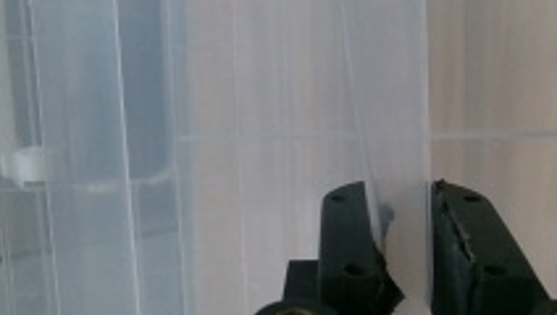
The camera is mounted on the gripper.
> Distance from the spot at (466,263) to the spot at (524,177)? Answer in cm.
21.4 cm.
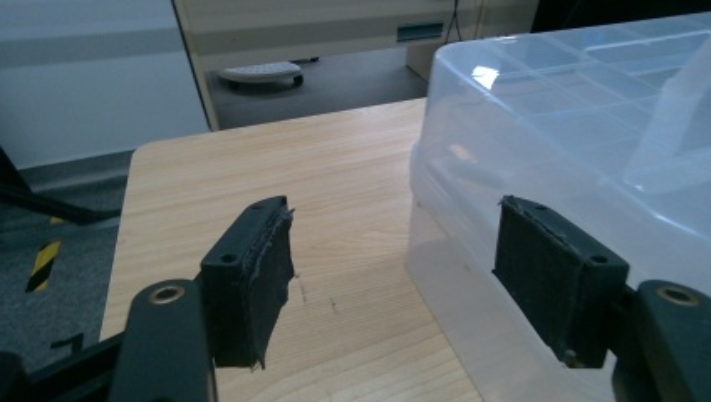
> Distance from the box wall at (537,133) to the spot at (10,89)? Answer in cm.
153.0 cm.
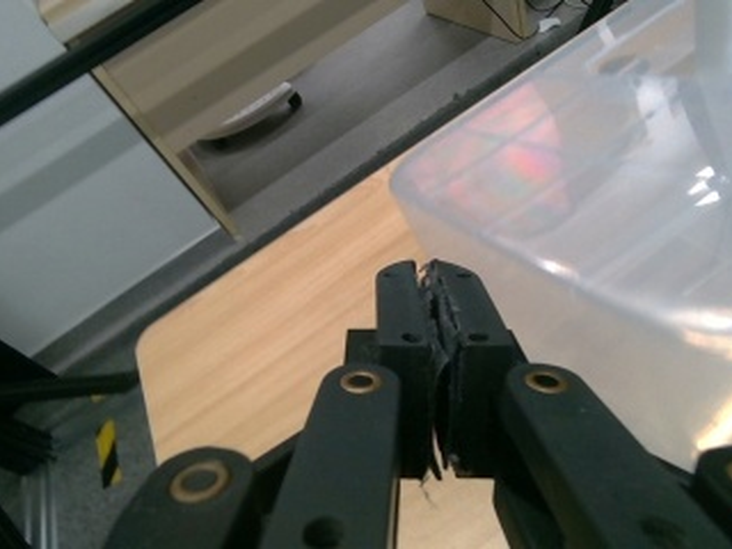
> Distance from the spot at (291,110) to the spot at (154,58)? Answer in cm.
76.8 cm.
